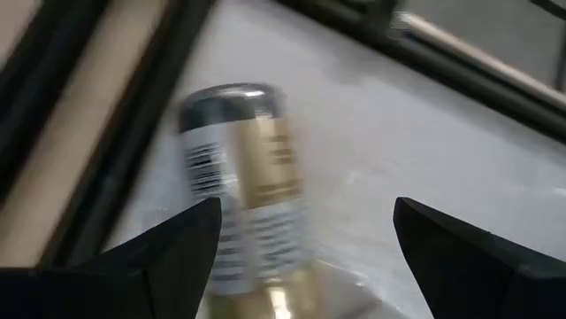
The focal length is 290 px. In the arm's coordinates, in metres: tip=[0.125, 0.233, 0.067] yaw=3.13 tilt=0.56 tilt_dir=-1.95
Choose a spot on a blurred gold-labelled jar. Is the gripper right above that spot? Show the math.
Blurred gold-labelled jar: pixel (253, 185)
Going straight down, the gripper lands at: (298, 212)
Error right in the image ≈ -0.020 m
Error up in the image ≈ 0.011 m
Image right, in the arm's axes = (cos(yaw), sin(yaw)) = (cos(3.13), sin(3.13)) = (-1.000, 0.012)
Image up, in the arm's axes = (-sin(yaw), cos(yaw)) = (-0.012, -1.000)
Move = error right × image right + error up × image up = -0.020 × (-1.000, 0.012) + 0.011 × (-0.012, -1.000) = (0.020, -0.011) m
Target = tip + move = (0.125, 0.233) + (0.020, -0.011) = (0.145, 0.222) m
Length of the move = √(0.020² + (-0.011)²) = 0.023 m
Lined up (within 0.02 m)? 0.023 ≥ 0.02, so no
